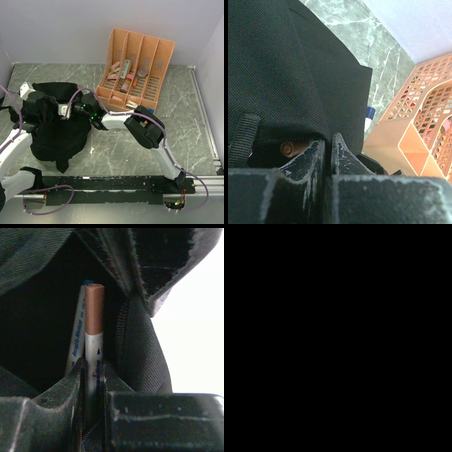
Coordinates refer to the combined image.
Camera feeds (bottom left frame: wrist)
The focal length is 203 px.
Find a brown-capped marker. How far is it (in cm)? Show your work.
Position in the image: (93, 303)
Edge pixels: (94, 283), (94, 334)
Span in the image = 334 - 283 = 51 px
Actual span ~ 3.0 cm
Distance from the camera = focal length * actual span / span in the image = 203 * 3.0 / 51 = 11.9 cm
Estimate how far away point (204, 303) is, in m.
0.42
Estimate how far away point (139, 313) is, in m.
0.10
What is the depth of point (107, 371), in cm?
11.3
